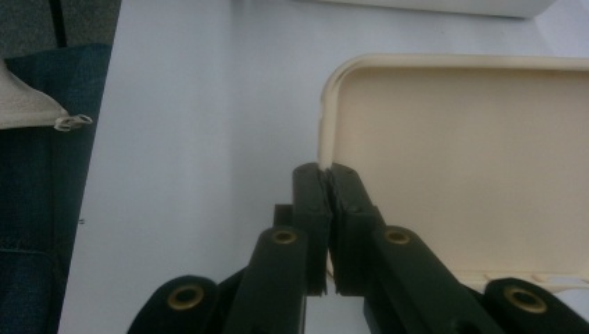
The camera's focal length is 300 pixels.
Roughly how far is the surface at (127, 125) from the surface at (35, 248) in the actual scene in mm? Return JSON.
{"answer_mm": 119}
Roughly how far is the surface at (228, 21) from the surface at (360, 120) in the actual scene in mm? Return JSON.
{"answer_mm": 180}
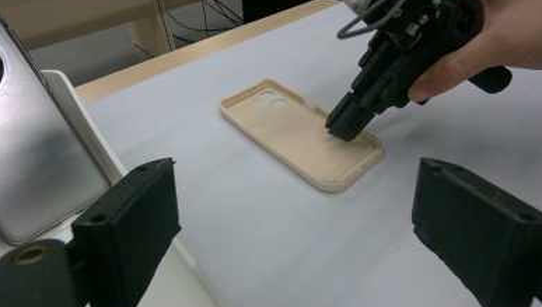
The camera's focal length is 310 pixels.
Roughly how far is the surface at (98, 49) from the surface at (66, 28) in the actual scene in mm? Return JSON.
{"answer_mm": 744}
Roughly how far is the surface at (329, 292) from the surface at (275, 114) in the actual scene in mm? Return JSON.
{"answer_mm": 197}
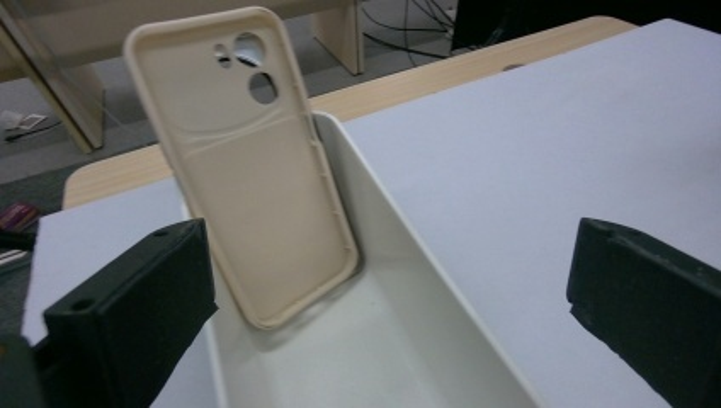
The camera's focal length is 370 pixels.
Roughly how far is the surface at (306, 48) from the surface at (560, 254) in the actual scene in mm? Return JSON.
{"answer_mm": 2042}
Roughly how far is the surface at (694, 113) from the surface at (337, 167) in the actual scene in mm? Return JSON.
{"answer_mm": 389}
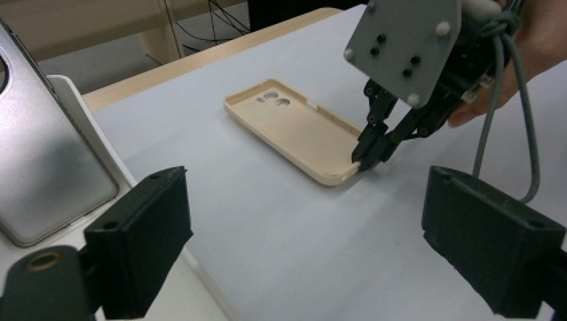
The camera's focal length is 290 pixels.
Roughly how far is the surface at (290, 189) from the surface at (48, 98) in the actual scene in mm? Return JSON.
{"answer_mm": 202}
Roughly how far is the surface at (333, 163) from the surface at (379, 206) in the actual scene in mm? Return JSON.
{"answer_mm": 59}
